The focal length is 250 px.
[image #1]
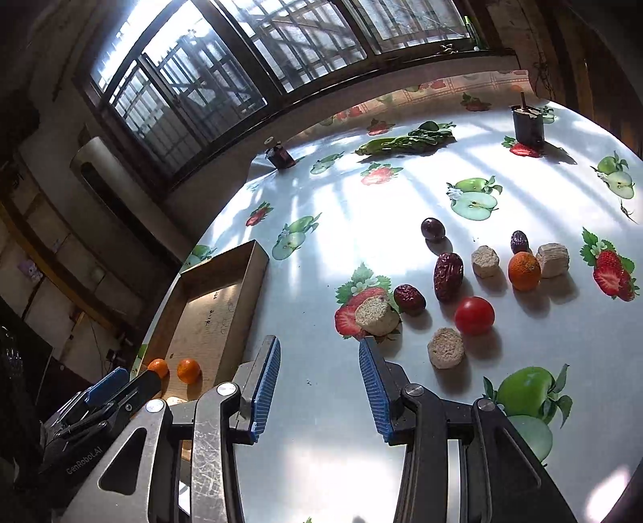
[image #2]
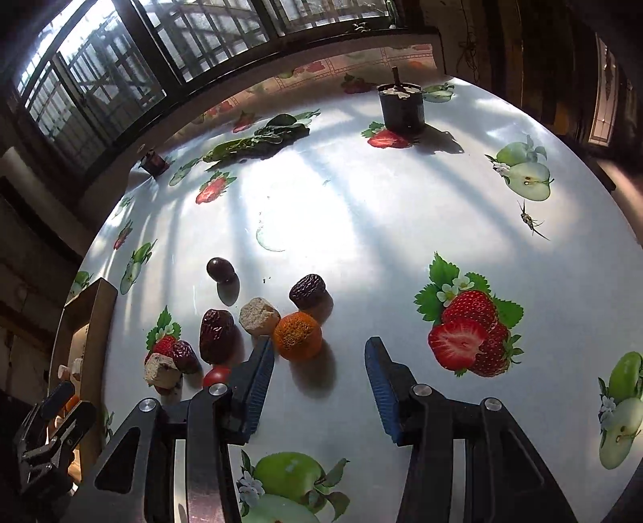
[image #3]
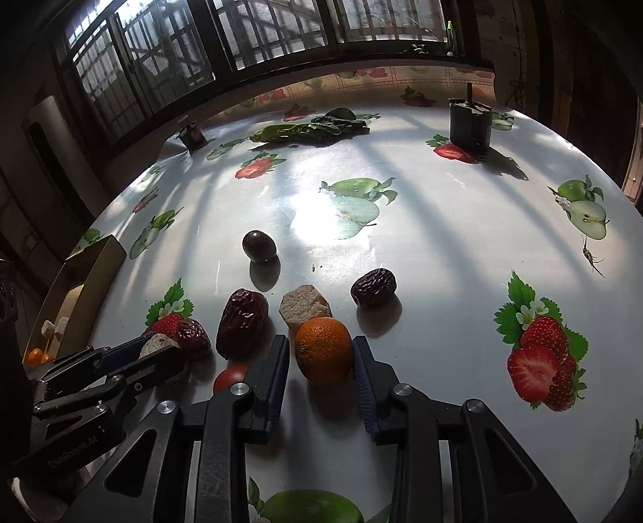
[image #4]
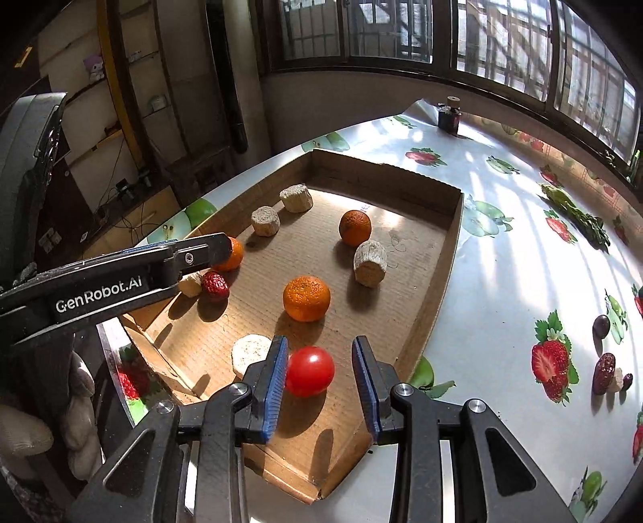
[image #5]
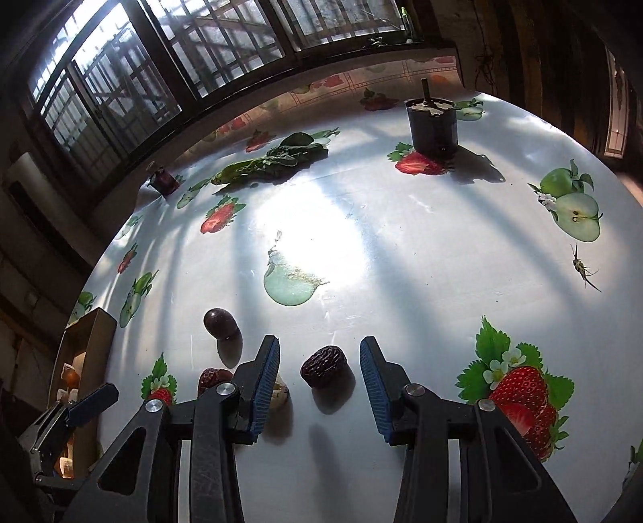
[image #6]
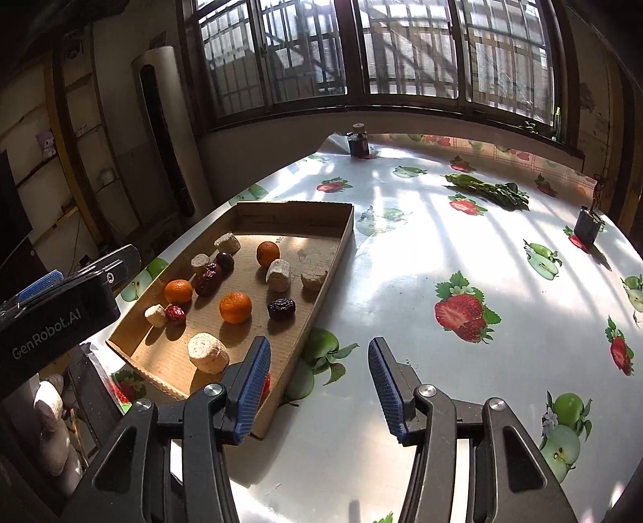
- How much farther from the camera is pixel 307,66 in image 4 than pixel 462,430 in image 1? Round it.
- 120 cm
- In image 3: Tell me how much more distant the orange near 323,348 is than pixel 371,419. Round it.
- 3 cm
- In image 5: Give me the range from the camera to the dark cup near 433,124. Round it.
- 21 cm
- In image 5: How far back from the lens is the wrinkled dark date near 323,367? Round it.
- 13 cm
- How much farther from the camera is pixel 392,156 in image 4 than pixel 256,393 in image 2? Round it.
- 28 cm
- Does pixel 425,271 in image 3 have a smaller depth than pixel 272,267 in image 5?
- Yes
